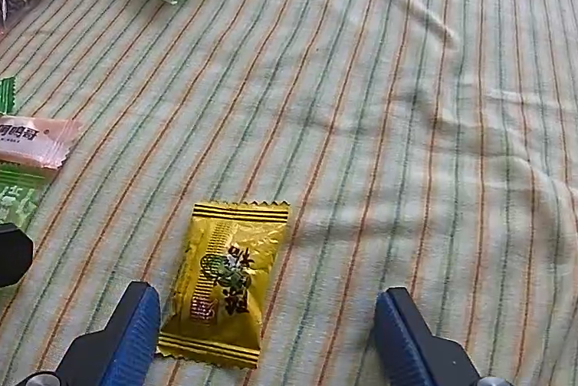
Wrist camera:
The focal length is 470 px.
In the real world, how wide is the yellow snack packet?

approx. 2.4 centimetres

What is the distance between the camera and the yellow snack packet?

approx. 12.0 centimetres

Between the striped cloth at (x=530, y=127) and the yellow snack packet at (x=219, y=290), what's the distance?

approx. 12.9 centimetres

